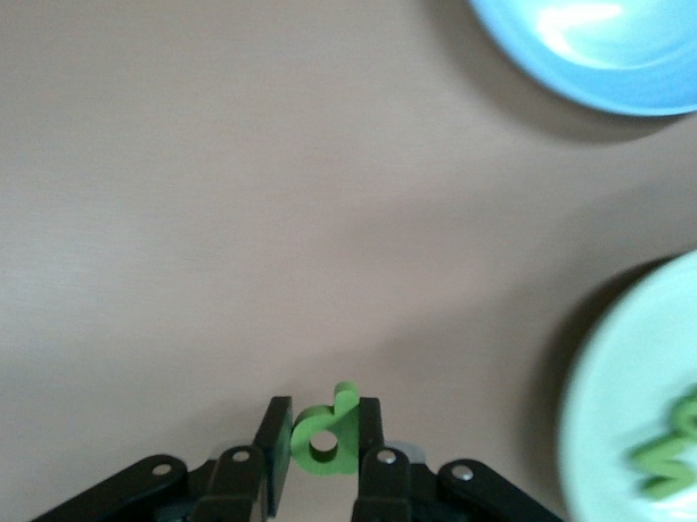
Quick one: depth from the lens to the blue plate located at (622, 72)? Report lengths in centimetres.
21.9cm
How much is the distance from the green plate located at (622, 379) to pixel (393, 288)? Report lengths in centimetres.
12.7cm
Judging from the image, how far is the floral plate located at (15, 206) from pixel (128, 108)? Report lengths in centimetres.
No floral plate in this image
